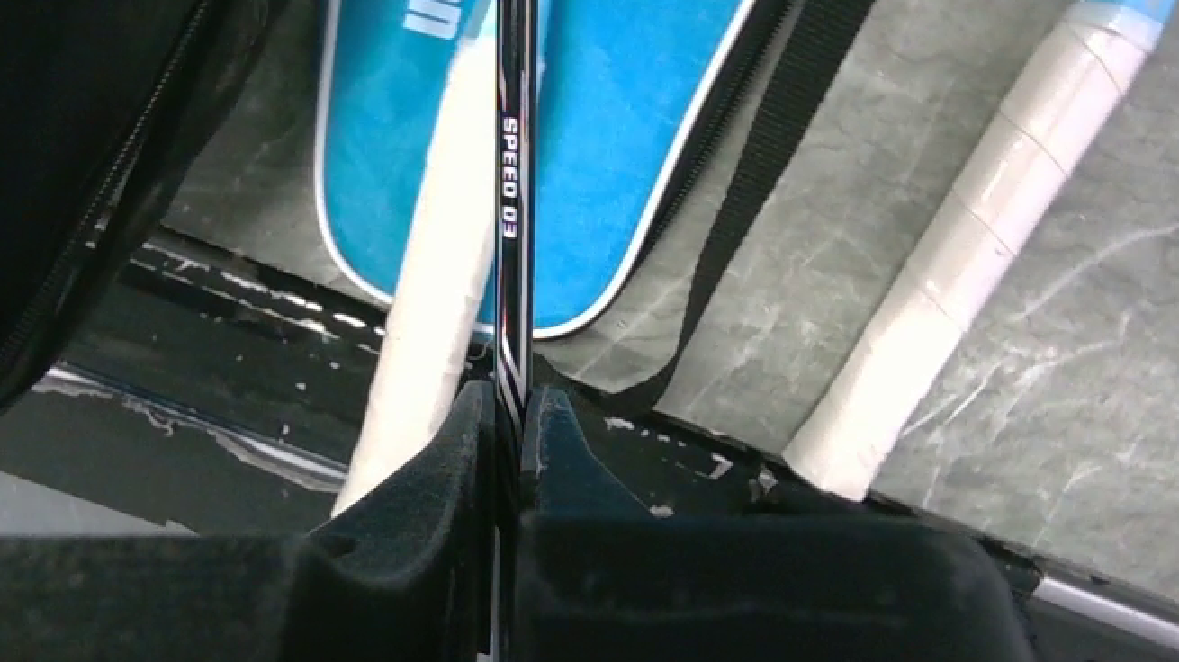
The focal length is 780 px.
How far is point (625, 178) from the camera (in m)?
0.23
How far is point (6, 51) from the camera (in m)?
0.16
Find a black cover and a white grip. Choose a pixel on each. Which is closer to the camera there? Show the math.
Black cover: pixel (38, 13), depth: about 16.3 cm
White grip: pixel (1082, 67), depth: about 20.8 cm
Compare the depths: 16.3 < 20.8
Answer: black cover
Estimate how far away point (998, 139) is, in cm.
22.3
